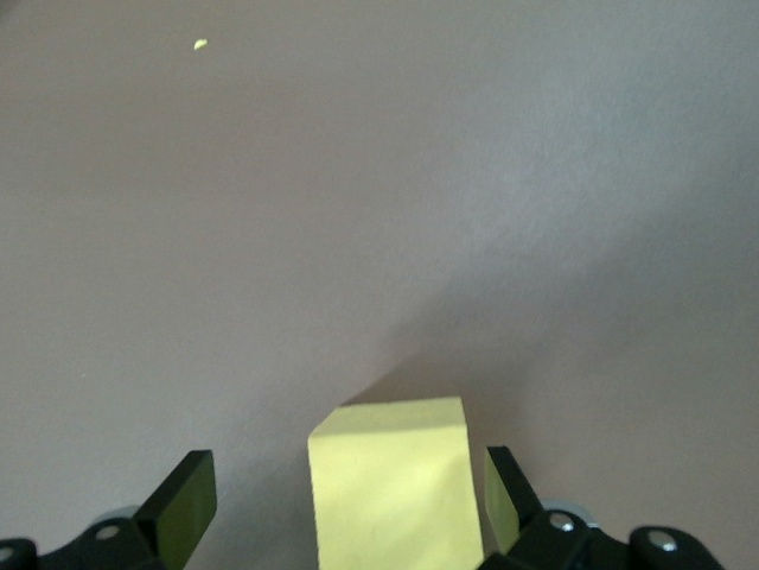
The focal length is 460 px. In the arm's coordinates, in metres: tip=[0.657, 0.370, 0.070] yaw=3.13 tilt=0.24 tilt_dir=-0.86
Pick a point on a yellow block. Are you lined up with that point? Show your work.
Yellow block: pixel (391, 486)
Where the gripper would land: (361, 441)
Error right in the image ≈ 0.012 m
Error up in the image ≈ -0.017 m
Image right, in the arm's axes = (cos(yaw), sin(yaw)) = (cos(3.13), sin(3.13)) = (-1.000, 0.012)
Image up, in the arm's axes = (-sin(yaw), cos(yaw)) = (-0.012, -1.000)
Move = error right × image right + error up × image up = 0.012 × (-1.000, 0.012) + (-0.017) × (-0.012, -1.000) = (-0.012, 0.017) m
New position = tip + move = (0.657, 0.370) + (-0.012, 0.017) = (0.645, 0.387) m
Distance to move = √((-0.012)² + 0.017²) = 0.021 m
Lined up (within 0.02 m)? 0.021 ≥ 0.02, so no
